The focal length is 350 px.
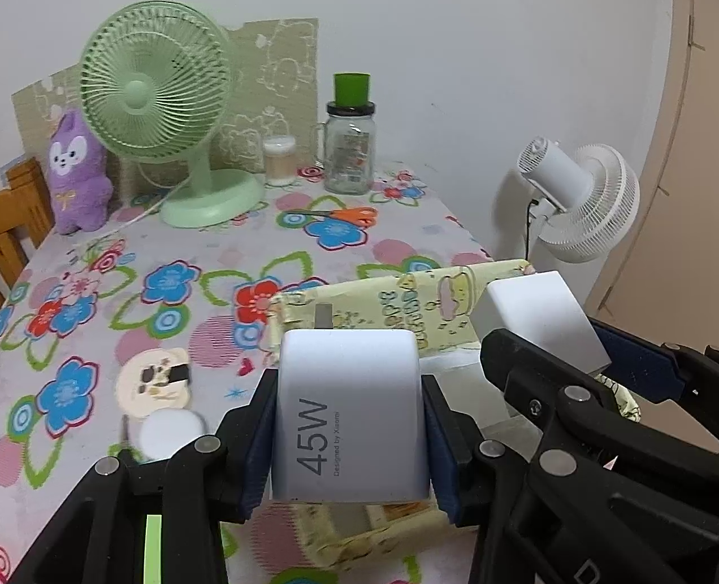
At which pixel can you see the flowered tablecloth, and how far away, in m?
(128,313), 0.323 m

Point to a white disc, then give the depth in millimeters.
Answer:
(171, 431), 216 millimeters

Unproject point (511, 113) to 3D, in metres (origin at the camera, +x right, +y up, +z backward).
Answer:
(0.346, 0.401, -0.658)

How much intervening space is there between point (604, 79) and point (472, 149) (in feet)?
1.617

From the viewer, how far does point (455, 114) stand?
634 mm

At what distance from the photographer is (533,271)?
0.795 feet

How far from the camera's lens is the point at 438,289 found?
0.783ft

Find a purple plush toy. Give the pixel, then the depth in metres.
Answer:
[74,173], 0.395 metres

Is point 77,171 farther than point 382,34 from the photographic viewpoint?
No

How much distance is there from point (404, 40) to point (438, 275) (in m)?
0.525

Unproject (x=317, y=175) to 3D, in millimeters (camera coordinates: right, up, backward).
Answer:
(-73, 205, -586)

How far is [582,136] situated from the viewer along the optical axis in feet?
2.429

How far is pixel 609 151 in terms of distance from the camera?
1.846 ft

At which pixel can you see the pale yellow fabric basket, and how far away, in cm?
(399, 296), 23.1 cm

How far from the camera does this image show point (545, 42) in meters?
0.547

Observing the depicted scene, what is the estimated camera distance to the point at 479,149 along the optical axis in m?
0.701

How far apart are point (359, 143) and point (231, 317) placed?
31.4 cm

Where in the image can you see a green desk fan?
[156,81]

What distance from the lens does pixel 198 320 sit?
324 mm

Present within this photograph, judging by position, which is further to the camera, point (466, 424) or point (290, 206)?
point (290, 206)

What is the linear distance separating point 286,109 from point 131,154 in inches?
11.62

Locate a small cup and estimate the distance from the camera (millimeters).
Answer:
(278, 160), 525 millimeters

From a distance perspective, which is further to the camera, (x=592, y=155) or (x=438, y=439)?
(x=592, y=155)
